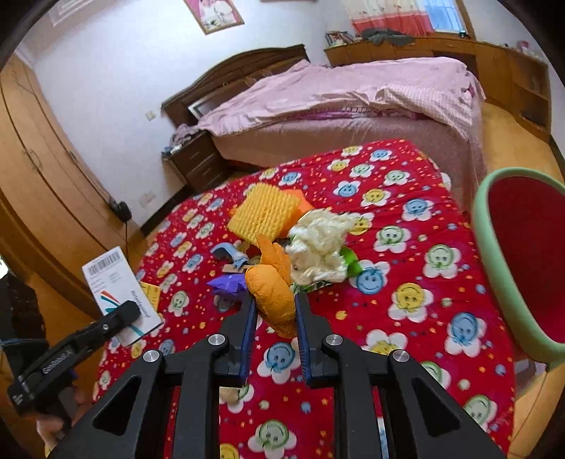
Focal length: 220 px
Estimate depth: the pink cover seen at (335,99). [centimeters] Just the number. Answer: 76.7
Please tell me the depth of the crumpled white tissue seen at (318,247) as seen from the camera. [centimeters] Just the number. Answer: 18.0
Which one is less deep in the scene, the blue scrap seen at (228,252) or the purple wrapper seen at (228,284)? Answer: purple wrapper
